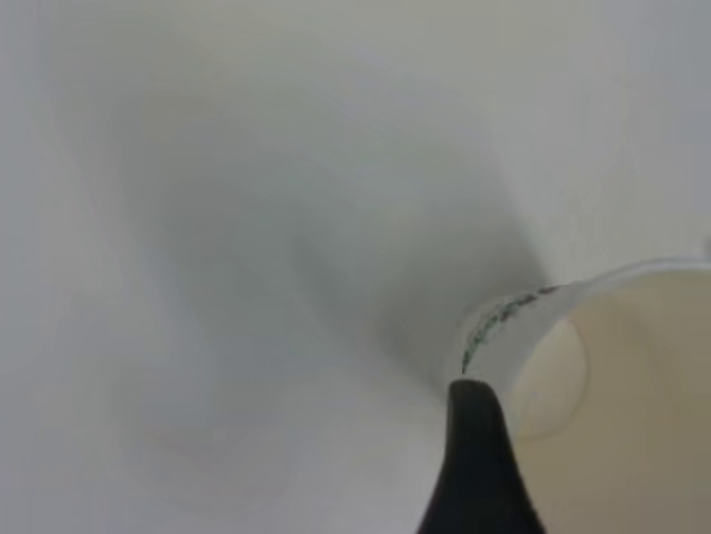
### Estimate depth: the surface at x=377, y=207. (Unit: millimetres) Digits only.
293

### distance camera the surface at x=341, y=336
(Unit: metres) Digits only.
0.291

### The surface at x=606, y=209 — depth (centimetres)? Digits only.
30.6

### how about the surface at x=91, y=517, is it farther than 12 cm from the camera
Yes

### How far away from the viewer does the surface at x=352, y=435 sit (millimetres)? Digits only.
293

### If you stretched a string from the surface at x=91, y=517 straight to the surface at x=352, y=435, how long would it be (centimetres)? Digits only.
11.1

